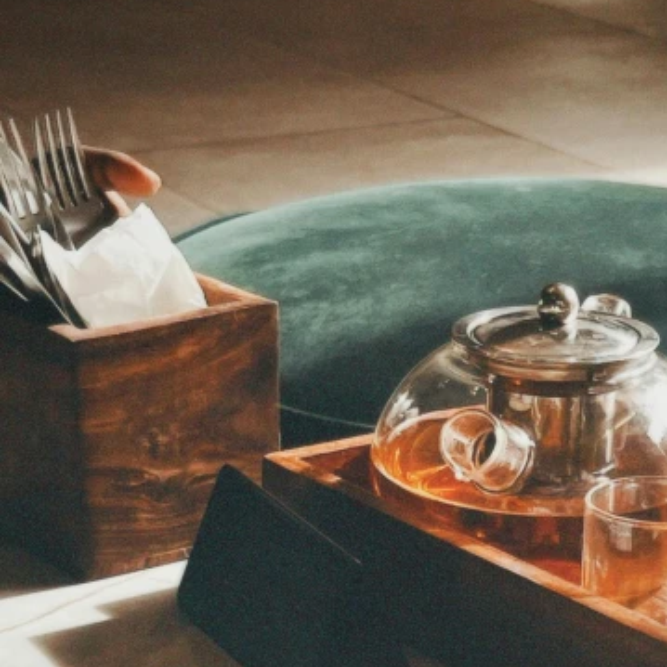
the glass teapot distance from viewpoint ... 1.2 m.
